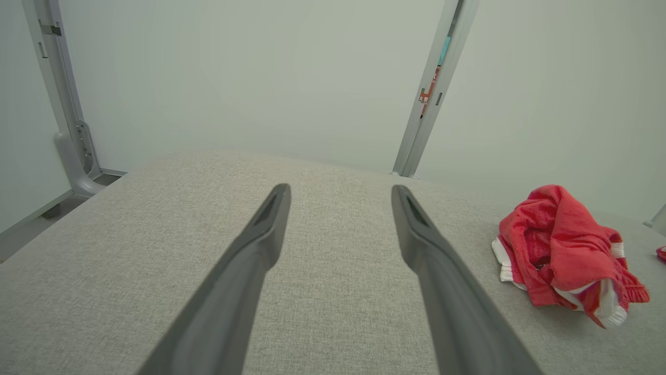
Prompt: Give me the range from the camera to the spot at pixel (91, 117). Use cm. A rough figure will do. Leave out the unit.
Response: 75

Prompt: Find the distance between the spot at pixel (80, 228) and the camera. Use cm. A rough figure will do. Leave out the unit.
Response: 26

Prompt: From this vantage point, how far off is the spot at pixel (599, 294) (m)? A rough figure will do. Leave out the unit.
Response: 0.21

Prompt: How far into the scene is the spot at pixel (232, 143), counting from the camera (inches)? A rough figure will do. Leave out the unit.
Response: 31

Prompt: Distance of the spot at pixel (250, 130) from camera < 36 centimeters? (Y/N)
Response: N

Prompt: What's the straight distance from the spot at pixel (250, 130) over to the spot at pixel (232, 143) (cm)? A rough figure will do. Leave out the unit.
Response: 7

